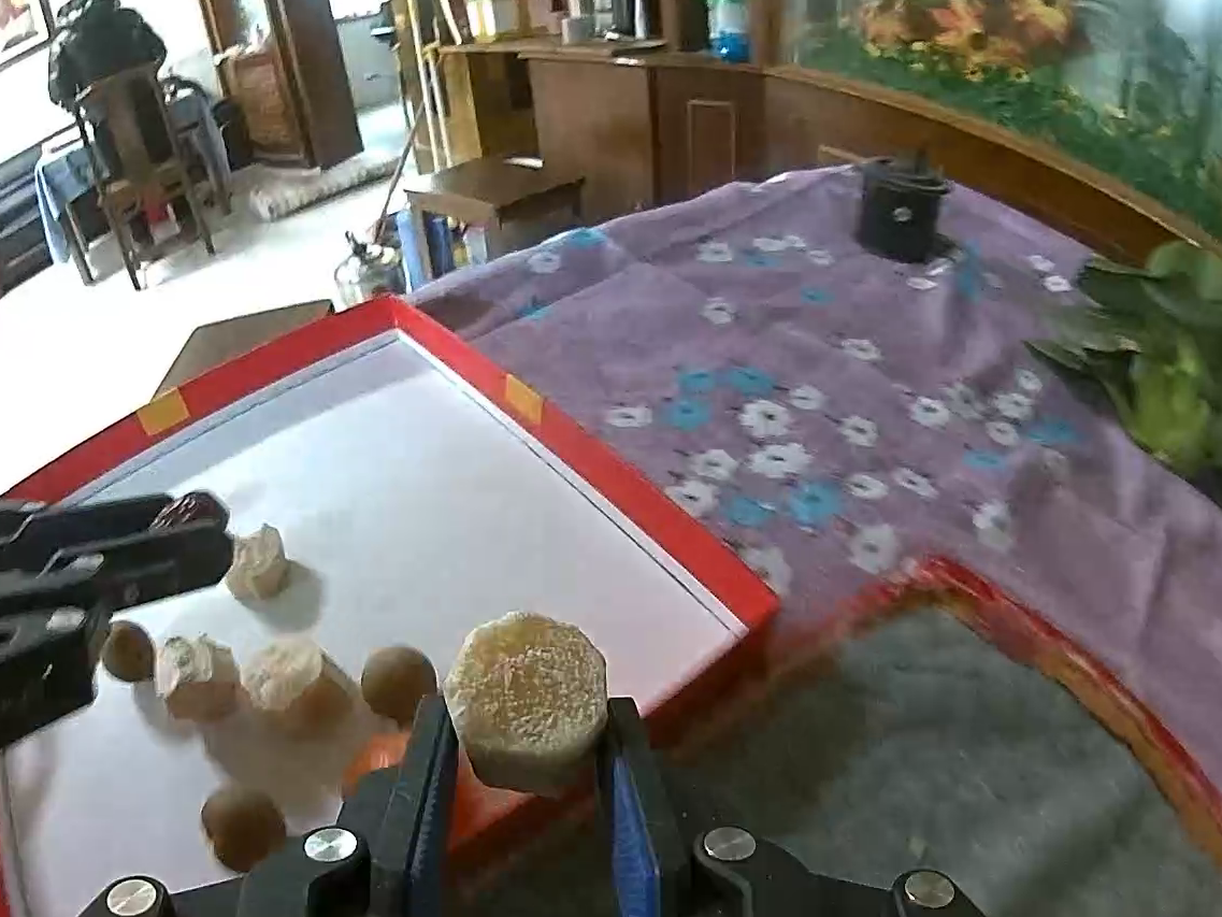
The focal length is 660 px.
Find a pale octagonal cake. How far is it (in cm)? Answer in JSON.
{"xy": [526, 710], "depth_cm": 10.7}
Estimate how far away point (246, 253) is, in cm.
244.1
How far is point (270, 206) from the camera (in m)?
2.73
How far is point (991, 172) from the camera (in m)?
0.80
